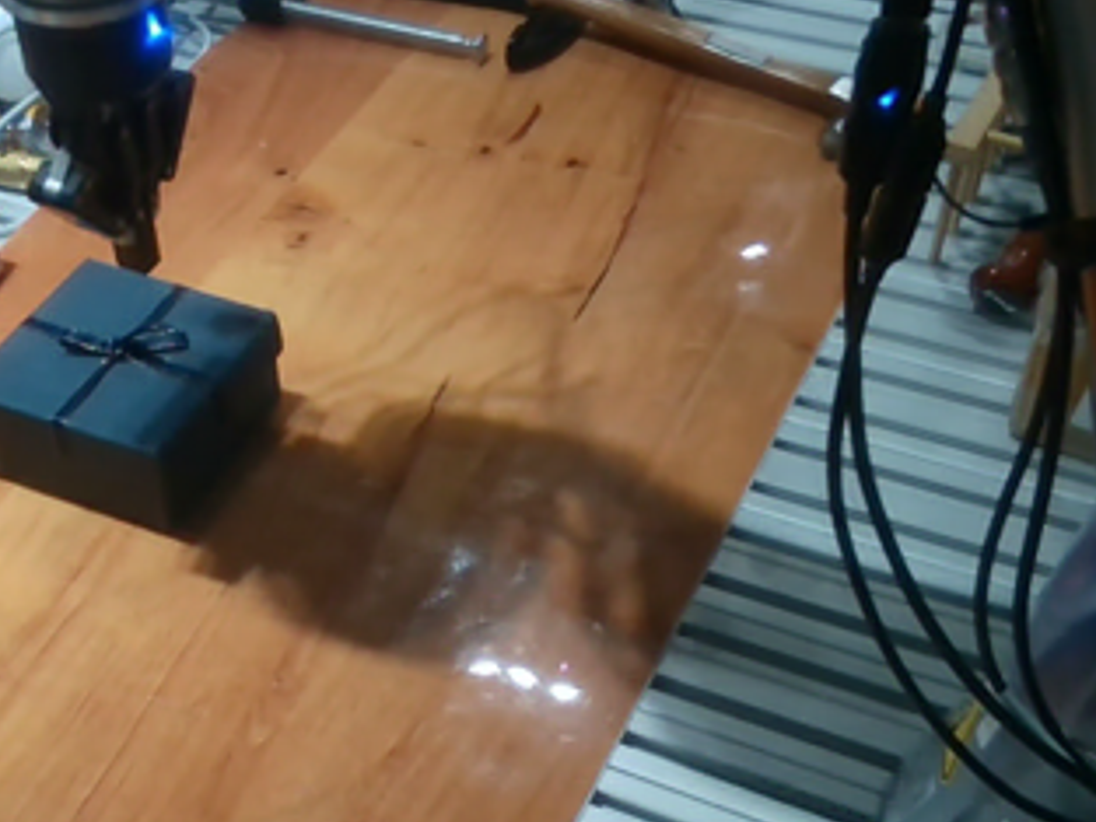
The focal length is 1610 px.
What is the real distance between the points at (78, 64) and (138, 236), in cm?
12.5
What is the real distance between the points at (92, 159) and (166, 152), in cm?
7.2
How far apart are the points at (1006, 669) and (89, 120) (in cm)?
51.4
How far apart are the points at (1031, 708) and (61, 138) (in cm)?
54.1
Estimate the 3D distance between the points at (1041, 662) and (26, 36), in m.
0.557
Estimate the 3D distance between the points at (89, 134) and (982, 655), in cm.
50.4
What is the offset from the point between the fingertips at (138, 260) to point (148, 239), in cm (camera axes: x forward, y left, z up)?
-1.0, -0.8, 1.0
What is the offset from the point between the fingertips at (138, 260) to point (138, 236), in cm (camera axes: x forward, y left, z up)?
-3.2, -0.5, 0.7
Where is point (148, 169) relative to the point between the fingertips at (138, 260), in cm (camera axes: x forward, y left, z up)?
-5.0, -1.4, 3.9
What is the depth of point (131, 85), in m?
0.795
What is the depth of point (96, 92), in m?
0.792
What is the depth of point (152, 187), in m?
0.883
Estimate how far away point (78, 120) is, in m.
0.806
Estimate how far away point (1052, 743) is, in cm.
68.9
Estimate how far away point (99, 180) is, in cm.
85.9
